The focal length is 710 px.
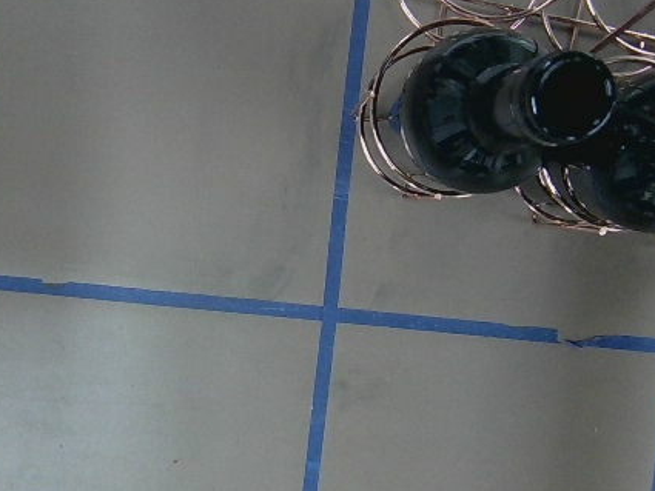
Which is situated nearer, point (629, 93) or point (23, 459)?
point (629, 93)

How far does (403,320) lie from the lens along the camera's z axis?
0.475 metres

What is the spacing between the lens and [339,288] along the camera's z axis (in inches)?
18.56

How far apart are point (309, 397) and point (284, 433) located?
29mm

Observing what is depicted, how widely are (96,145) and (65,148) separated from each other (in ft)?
0.065

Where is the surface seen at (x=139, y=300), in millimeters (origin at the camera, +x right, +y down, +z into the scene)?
(-124, 37, 465)

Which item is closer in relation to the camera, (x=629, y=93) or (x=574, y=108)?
(x=574, y=108)

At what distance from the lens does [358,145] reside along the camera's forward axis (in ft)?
1.531

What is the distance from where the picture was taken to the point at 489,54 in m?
0.298

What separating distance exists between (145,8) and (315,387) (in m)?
0.269

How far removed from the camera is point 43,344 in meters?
0.464

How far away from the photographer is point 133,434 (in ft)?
1.541

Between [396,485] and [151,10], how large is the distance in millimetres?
353

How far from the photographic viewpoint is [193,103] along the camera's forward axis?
46.0 cm

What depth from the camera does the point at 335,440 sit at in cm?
47.7

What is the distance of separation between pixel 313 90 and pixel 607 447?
0.312 meters

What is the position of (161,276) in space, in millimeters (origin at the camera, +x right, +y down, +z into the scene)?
(-109, 20, 465)

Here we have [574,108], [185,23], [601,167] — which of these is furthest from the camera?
[185,23]

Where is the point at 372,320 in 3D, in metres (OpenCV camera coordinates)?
(0.030, 0.050, 0.474)

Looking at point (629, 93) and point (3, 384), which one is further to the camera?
point (3, 384)

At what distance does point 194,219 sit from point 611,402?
30.6 cm

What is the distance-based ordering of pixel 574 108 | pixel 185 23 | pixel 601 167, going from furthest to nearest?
pixel 185 23 → pixel 601 167 → pixel 574 108

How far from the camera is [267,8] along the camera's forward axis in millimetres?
459
